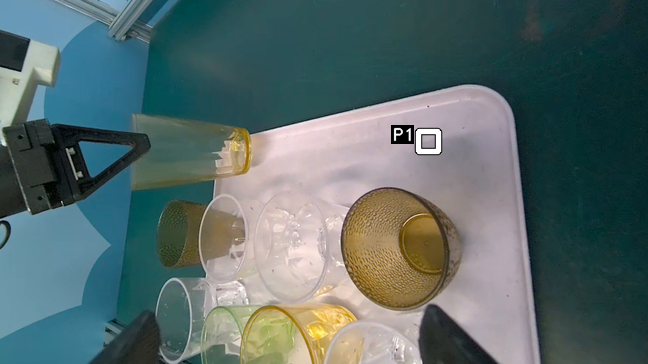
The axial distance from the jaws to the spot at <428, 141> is 182 mm.
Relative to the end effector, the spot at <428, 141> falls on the right.
